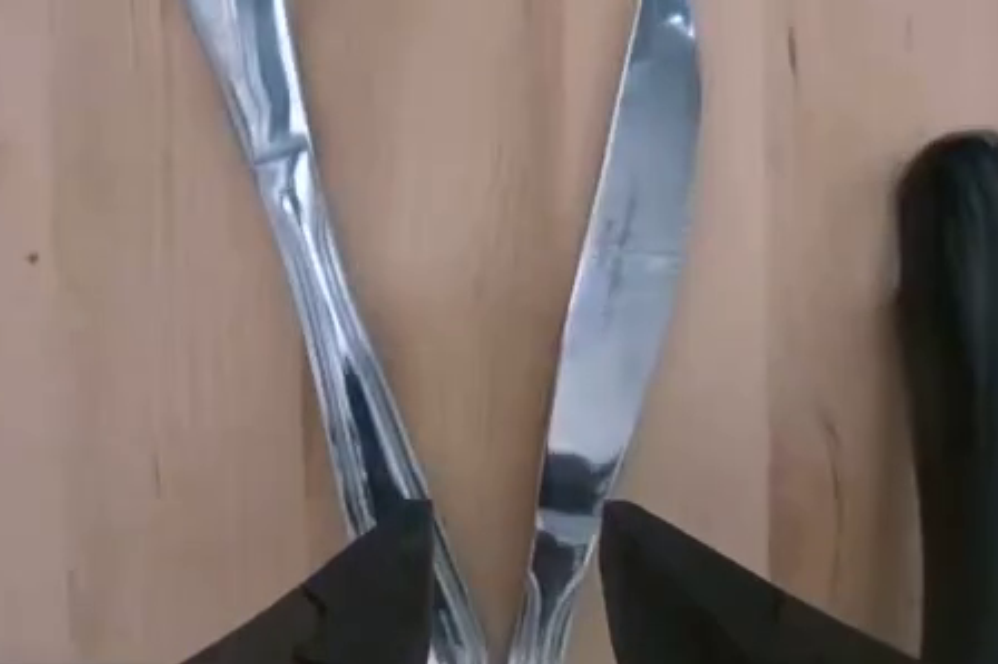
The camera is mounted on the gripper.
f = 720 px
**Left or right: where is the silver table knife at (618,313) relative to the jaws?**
Right

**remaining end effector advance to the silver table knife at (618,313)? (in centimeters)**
3.8 centimeters

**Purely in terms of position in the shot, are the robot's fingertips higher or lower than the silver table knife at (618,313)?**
Lower

